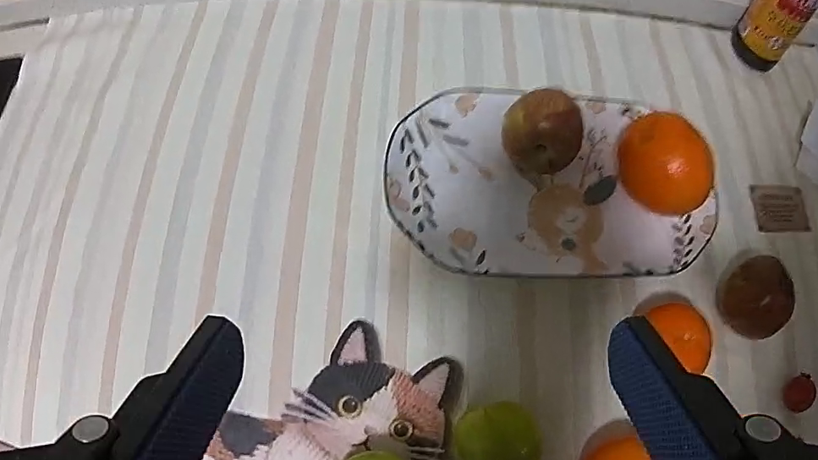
**Question:** Looking through the camera, how would the large orange @ (x=665, y=161) have to move, left/right, up/down and forward/back, to end up at the oval patterned plate @ (x=428, y=186)? (in cm)
**Answer:** 17.5 cm to the left / 1.9 cm down / 5.1 cm forward.

**Question:** Is the brownish apple @ (x=542, y=131) narrow enough for a 4 cm grip? Answer yes or no.
**Answer:** No.

**Question:** Which horizontal direction in the frame leads the brownish apple @ (x=542, y=131) to the large orange @ (x=665, y=161)?
**Answer:** Right.

